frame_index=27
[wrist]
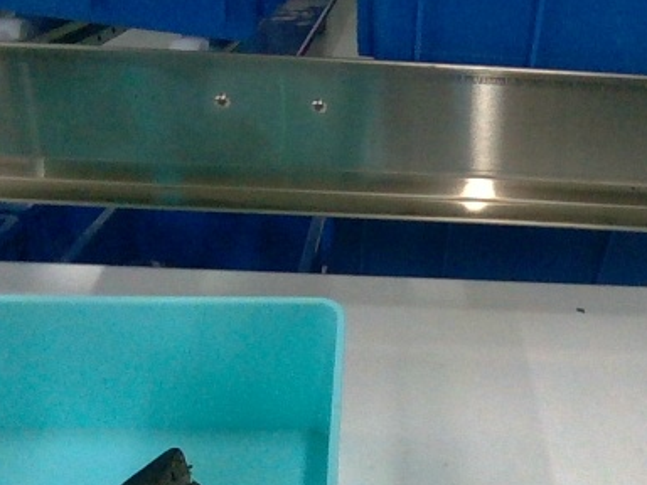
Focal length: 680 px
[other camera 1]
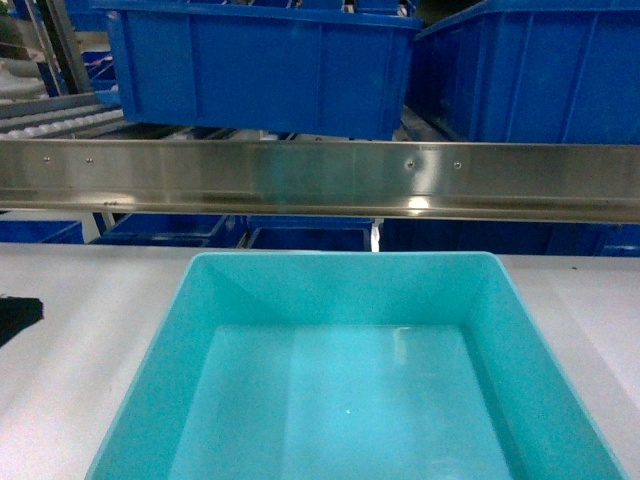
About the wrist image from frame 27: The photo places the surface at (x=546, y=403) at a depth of forty-one centimetres.
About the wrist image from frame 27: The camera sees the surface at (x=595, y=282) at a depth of seventy-seven centimetres.
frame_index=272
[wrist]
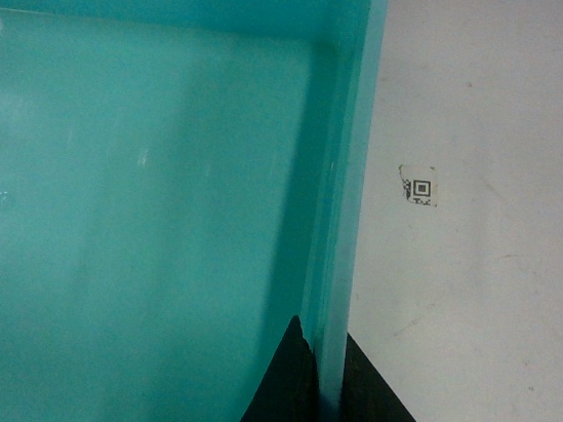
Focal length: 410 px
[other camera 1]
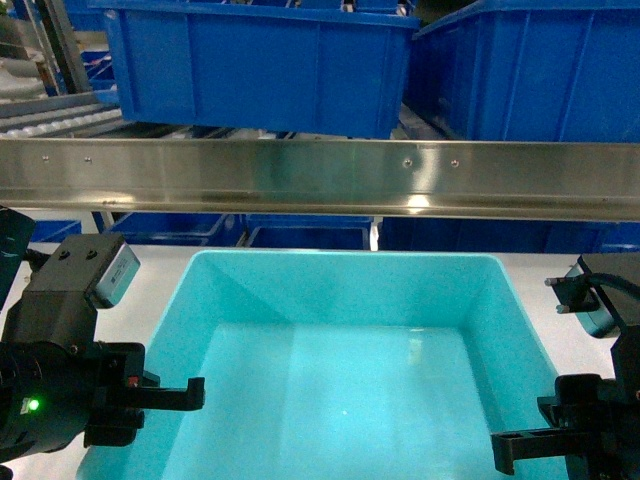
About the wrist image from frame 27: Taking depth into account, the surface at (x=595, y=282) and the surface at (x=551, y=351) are thirty-six centimetres apart.
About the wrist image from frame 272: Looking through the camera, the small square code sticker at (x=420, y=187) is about twenty centimetres away.
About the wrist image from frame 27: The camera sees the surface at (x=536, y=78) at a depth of thirty-eight centimetres.
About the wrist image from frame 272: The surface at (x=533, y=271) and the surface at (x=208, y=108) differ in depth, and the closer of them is the surface at (x=533, y=271).
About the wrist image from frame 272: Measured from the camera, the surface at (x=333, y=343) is eight centimetres away.
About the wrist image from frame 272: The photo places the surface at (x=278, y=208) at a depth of nineteen centimetres.
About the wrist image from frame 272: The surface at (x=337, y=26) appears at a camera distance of twenty centimetres.
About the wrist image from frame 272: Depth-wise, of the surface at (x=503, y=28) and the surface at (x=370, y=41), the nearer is the surface at (x=370, y=41).
